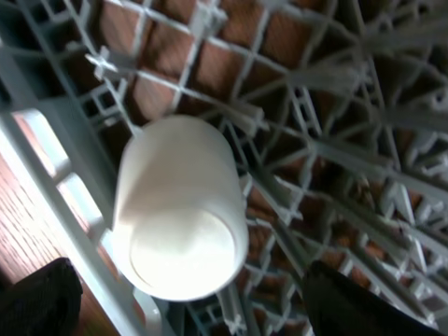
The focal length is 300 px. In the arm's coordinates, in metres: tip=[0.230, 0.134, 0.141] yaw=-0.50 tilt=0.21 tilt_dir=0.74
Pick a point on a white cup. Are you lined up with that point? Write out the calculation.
White cup: pixel (180, 230)
Spot straight below the gripper: (183, 234)
Error right in the image ≈ -0.001 m
Error up in the image ≈ 0.003 m
Image right, in the arm's axes = (cos(yaw), sin(yaw)) = (cos(-0.50), sin(-0.50)) = (0.878, -0.479)
Image up, in the arm's axes = (-sin(yaw), cos(yaw)) = (0.479, 0.878)
Move = error right × image right + error up × image up = -0.001 × (0.878, -0.479) + 0.003 × (0.479, 0.878) = (0.001, 0.003) m
Goal = tip + move = (0.230, 0.134) + (0.001, 0.003) = (0.231, 0.137) m
Distance to move = √(0.001² + 0.003²) = 0.003 m
Lined up (within 0.02 m)? 0.003 < 0.02, so yes
